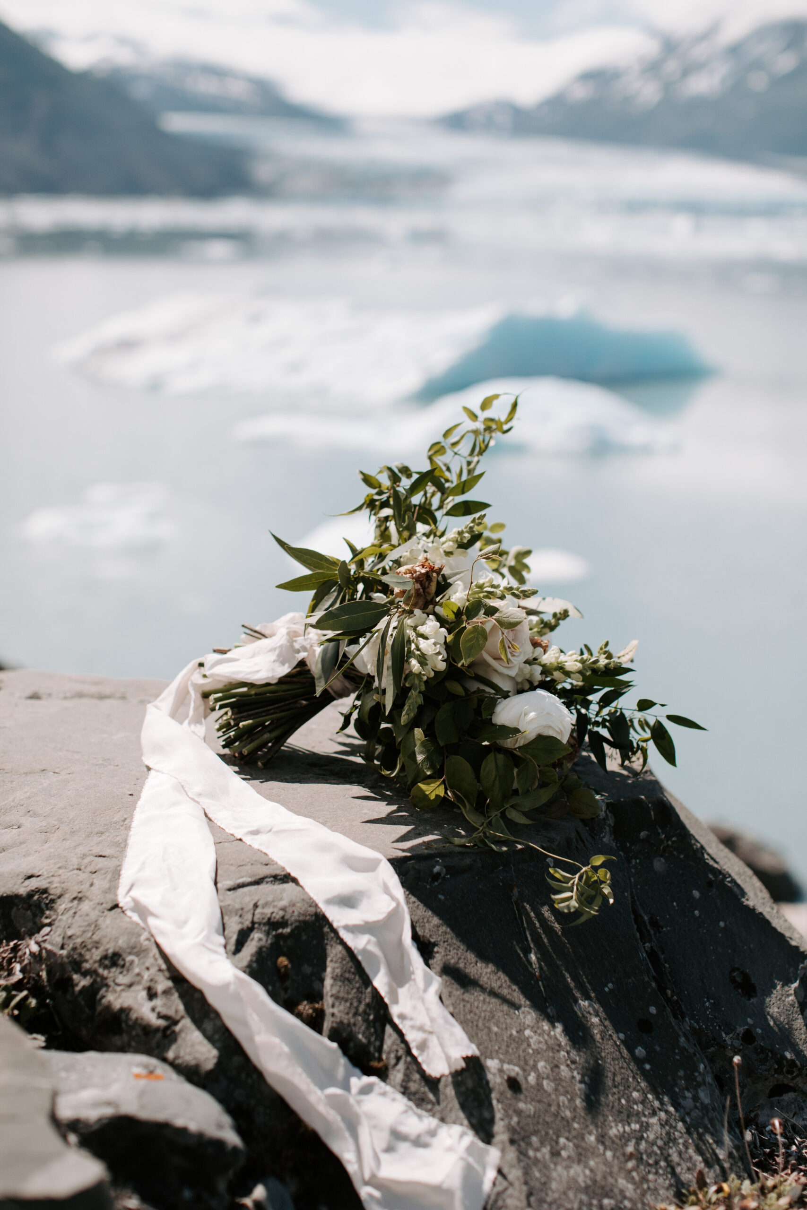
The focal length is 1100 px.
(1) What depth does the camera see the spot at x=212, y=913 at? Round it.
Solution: It's roughly 79 cm from the lens.
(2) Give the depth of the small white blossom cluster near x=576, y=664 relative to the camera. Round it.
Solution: It's 95 cm away.
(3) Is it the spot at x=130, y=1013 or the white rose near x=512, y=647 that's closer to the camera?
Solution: The spot at x=130, y=1013, I think.
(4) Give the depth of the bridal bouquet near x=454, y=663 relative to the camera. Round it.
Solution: Looks like 94 cm.
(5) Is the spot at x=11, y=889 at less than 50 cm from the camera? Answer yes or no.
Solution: no
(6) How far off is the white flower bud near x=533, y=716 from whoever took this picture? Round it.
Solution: The white flower bud near x=533, y=716 sits about 89 cm away.
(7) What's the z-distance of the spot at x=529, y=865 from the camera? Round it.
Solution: Roughly 89 cm.
